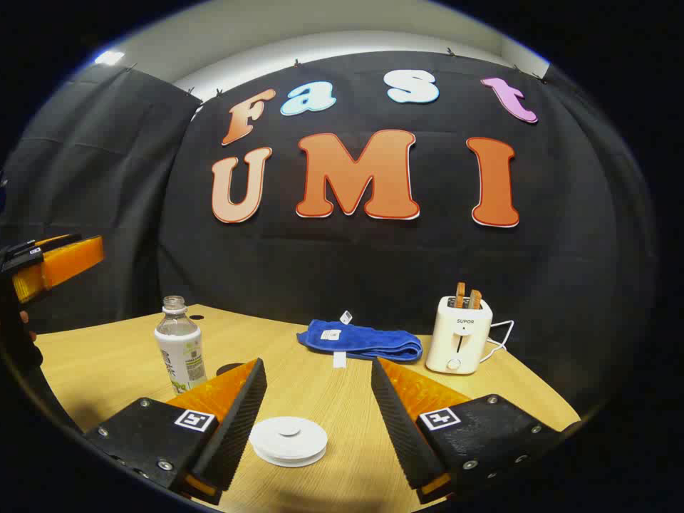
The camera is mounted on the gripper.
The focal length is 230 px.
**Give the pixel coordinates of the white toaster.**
[463, 335]

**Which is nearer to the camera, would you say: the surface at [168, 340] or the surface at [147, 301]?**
surface at [168, 340]

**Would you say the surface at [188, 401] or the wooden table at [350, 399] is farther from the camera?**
wooden table at [350, 399]

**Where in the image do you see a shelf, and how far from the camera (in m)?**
No shelf in view

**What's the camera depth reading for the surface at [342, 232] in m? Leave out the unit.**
0.67

